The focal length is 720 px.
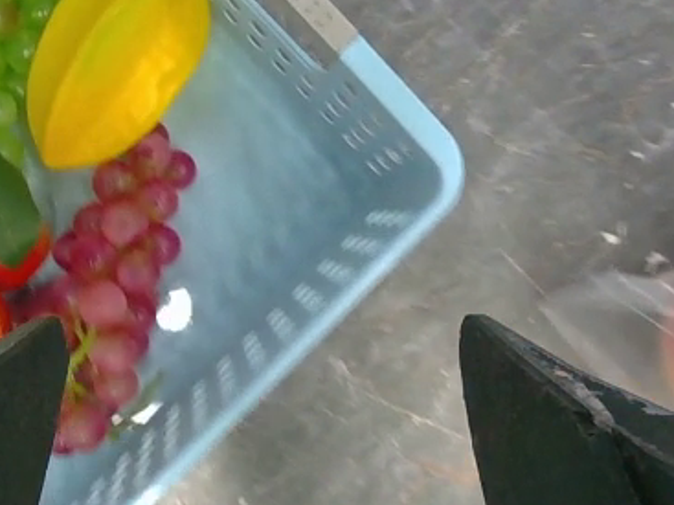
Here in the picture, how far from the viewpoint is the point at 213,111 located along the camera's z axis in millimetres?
319

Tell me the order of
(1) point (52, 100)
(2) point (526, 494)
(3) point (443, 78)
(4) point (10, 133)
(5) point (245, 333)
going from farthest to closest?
(3) point (443, 78), (5) point (245, 333), (4) point (10, 133), (1) point (52, 100), (2) point (526, 494)

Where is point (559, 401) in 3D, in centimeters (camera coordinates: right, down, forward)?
(3.0, 2.0, 10.1)

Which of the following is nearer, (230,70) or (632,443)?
(632,443)

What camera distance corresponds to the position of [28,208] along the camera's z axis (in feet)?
0.809

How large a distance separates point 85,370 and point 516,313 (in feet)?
0.650

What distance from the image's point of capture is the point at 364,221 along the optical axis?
0.311 meters

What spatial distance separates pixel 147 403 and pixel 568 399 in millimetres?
250

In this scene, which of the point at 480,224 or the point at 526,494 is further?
the point at 480,224

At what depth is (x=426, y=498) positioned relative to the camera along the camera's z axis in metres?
0.343

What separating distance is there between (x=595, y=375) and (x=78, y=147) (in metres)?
0.260

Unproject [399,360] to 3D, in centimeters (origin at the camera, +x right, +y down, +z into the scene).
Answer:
(2.8, 5.0, 33.9)

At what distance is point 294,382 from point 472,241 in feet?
0.348

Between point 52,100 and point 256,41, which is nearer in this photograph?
point 52,100

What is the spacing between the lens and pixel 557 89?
13.74 inches

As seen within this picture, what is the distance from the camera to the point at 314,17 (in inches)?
9.60

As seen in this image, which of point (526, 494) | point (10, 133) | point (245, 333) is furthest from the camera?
point (245, 333)

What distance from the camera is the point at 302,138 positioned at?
1.067ft

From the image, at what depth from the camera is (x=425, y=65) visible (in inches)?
13.30

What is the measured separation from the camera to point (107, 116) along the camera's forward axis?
270 millimetres

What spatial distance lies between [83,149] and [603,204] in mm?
241

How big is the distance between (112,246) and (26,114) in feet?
0.257

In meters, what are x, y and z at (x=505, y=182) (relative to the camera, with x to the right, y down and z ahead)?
(0.079, -0.033, 0.346)
